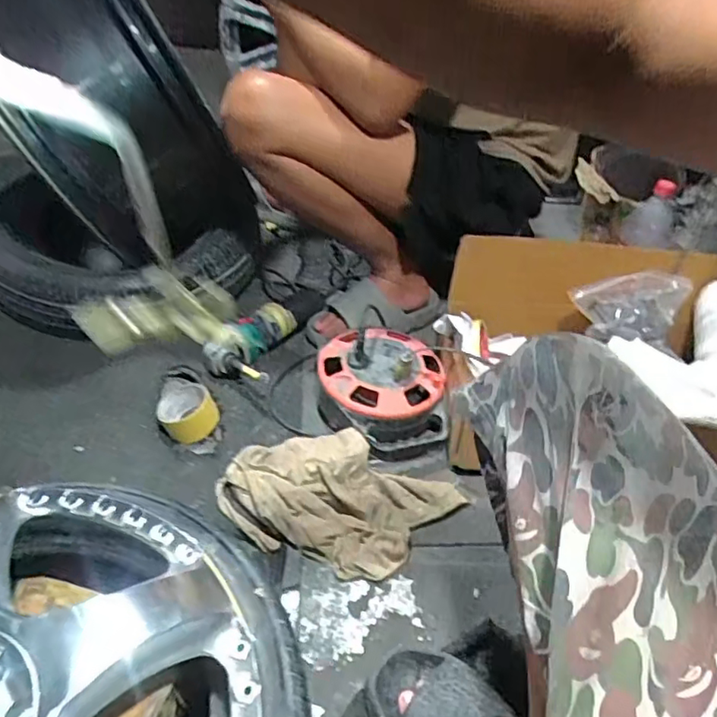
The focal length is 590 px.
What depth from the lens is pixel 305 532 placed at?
0.789 m

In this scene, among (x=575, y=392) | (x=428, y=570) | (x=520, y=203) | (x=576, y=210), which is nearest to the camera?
(x=575, y=392)

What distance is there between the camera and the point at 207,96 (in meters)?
0.873

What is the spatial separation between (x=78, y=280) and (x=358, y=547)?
2.170 feet

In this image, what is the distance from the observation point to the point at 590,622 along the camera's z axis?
1.190 ft

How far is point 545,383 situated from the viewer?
0.455 meters

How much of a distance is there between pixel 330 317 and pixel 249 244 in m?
0.247

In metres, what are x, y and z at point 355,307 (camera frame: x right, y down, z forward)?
(-0.006, -0.095, 1.105)

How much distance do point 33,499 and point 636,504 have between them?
1.709 ft

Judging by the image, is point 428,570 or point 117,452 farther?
point 117,452

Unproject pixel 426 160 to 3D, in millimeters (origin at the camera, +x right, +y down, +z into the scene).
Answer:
(105, -305, 905)

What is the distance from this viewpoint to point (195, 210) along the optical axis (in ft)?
3.633

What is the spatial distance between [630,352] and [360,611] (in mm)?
534

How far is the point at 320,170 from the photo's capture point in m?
0.944

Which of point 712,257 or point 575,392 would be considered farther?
point 712,257

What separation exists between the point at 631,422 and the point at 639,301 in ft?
1.932

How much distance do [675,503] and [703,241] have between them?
2.214 ft

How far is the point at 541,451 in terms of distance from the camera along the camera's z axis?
44.9 cm

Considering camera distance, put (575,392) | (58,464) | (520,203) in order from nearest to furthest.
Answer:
1. (575,392)
2. (58,464)
3. (520,203)

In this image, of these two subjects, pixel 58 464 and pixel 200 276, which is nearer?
pixel 58 464

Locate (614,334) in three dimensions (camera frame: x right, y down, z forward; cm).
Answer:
(39.7, -3.7, 90.8)

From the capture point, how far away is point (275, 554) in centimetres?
77.5

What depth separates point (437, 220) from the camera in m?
1.019
